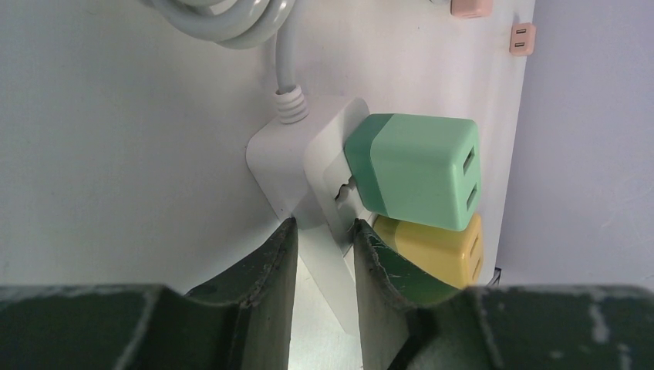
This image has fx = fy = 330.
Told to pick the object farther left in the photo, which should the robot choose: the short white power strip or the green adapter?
The short white power strip
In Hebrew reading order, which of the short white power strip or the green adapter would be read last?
The short white power strip
